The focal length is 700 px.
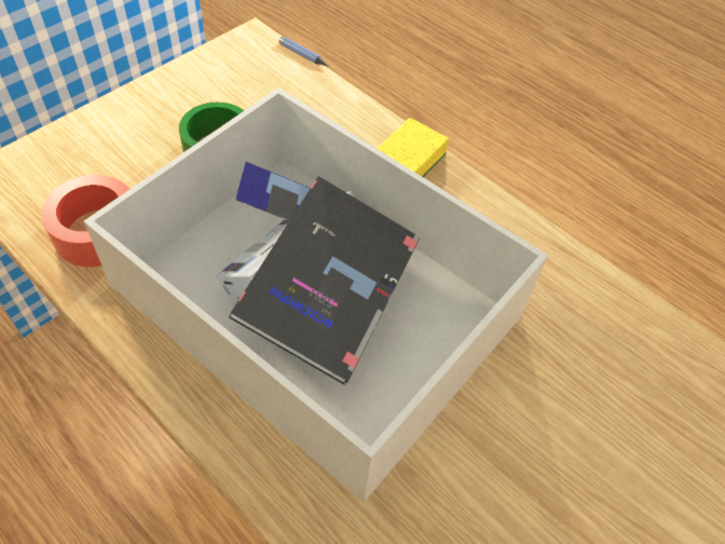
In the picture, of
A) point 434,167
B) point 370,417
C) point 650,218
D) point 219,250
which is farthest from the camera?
point 650,218

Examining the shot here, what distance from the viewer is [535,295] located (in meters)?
0.874

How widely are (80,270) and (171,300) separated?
20.7 centimetres

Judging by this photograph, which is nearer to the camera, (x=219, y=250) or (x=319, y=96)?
(x=219, y=250)

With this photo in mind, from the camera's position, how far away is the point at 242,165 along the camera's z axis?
916 mm

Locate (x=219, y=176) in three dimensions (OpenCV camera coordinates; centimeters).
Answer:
(-18.1, -12.1, 89.0)

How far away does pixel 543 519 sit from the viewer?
71.1 cm

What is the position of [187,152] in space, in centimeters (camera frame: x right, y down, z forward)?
(-20.5, -13.9, 82.0)

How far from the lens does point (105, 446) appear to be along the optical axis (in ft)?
4.506

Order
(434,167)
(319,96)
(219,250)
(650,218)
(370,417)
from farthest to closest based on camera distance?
(650,218) → (319,96) → (434,167) → (219,250) → (370,417)

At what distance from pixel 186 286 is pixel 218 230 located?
0.306 feet

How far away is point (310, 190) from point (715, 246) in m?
1.327

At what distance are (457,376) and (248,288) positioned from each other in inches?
9.35

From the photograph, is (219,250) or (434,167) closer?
(219,250)

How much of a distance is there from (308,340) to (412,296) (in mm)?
175

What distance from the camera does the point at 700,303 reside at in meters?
1.652

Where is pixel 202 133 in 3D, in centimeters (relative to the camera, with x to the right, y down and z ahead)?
(-22.8, -19.7, 100.0)

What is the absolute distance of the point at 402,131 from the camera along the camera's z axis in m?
0.989

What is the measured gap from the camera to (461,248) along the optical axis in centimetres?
84.1

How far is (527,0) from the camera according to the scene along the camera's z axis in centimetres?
234.6

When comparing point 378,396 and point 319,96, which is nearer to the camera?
point 378,396

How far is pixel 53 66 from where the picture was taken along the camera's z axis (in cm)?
116.2

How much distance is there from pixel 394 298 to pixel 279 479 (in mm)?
257
